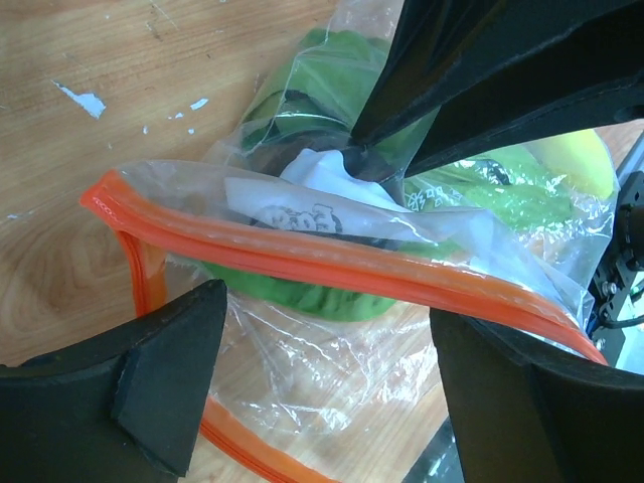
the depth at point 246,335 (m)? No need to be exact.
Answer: 0.17 meters.
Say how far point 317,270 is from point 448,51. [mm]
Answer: 72 millimeters.
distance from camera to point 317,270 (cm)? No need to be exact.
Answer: 9 centimeters.
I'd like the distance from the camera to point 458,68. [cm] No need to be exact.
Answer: 10 centimeters.
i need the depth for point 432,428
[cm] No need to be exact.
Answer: 22 centimeters.
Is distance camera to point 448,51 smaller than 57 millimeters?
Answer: Nope.
